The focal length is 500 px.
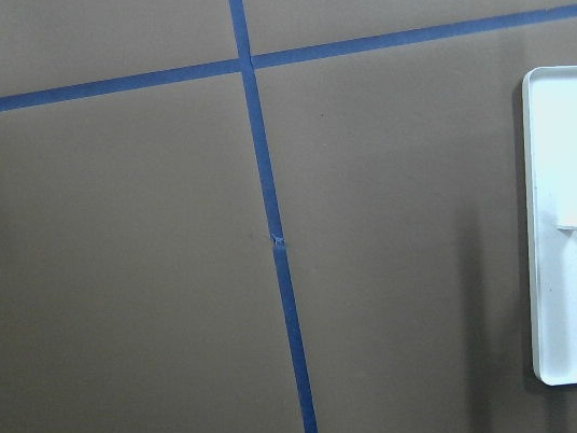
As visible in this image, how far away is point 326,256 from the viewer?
0.380 metres

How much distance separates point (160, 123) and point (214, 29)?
80mm

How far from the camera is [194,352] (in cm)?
37.3

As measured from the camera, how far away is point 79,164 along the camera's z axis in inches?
14.26

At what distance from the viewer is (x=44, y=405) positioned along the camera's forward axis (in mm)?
364

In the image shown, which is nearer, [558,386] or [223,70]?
[223,70]

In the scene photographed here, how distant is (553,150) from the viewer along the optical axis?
0.393 m

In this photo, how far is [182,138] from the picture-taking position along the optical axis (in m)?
0.369

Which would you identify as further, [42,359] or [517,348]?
[517,348]

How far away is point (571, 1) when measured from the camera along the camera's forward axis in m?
0.392

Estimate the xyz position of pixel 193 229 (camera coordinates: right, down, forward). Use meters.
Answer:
(-0.071, 0.010, 0.371)

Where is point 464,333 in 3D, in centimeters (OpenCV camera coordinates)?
(13.5, 9.0, 39.1)

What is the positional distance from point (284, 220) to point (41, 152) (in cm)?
18.5

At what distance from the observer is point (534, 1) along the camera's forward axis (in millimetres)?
390

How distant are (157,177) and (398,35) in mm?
210

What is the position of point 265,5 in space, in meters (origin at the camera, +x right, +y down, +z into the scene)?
(-0.017, -0.156, 0.372)

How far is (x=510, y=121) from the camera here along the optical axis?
1.280 ft

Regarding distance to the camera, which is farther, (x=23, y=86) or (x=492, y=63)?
(x=492, y=63)

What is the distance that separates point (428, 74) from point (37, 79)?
29.1 centimetres

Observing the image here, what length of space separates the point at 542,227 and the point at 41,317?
1.259 feet

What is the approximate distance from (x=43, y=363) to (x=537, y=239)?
0.385 m
